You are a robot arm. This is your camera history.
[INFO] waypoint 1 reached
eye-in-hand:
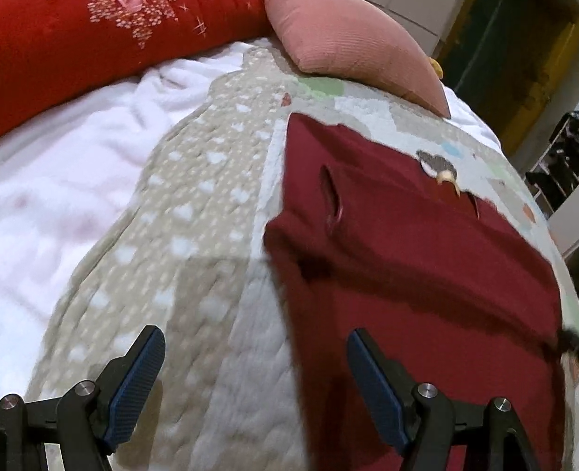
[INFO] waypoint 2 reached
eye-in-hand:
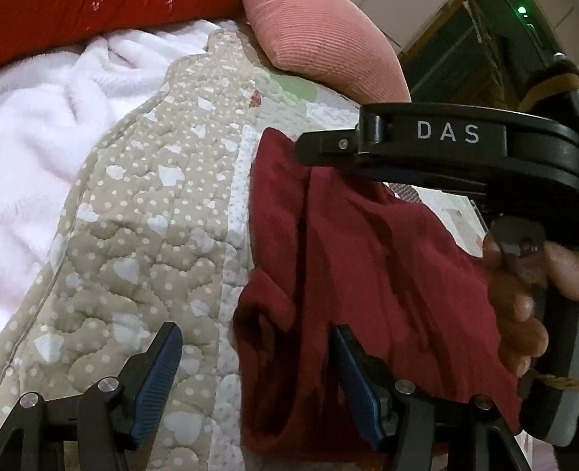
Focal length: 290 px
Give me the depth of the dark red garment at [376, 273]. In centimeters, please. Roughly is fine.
18
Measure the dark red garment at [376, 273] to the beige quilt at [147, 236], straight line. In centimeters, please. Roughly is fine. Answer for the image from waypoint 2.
14
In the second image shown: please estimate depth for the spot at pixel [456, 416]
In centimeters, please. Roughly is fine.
6
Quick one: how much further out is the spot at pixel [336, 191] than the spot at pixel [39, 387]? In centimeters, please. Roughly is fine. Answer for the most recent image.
14
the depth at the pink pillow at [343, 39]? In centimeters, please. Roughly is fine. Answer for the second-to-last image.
37
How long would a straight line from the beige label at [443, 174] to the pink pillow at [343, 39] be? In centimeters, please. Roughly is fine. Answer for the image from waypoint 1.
26
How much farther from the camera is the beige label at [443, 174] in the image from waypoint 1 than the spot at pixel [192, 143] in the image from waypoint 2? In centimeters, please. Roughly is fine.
12
